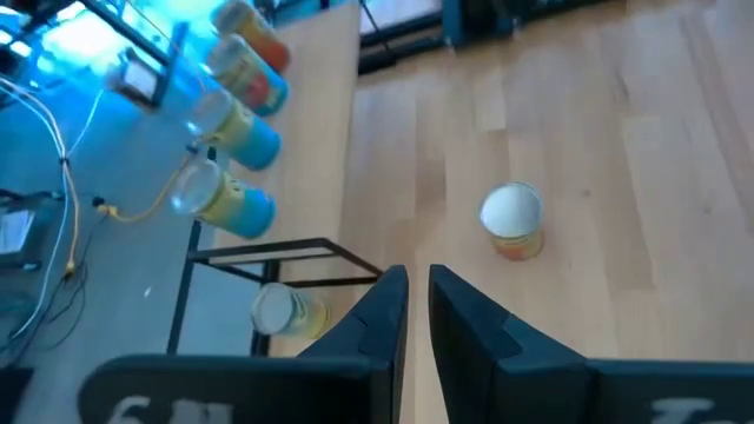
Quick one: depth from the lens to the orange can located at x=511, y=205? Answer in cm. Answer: 41.9
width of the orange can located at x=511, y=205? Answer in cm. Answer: 6.1
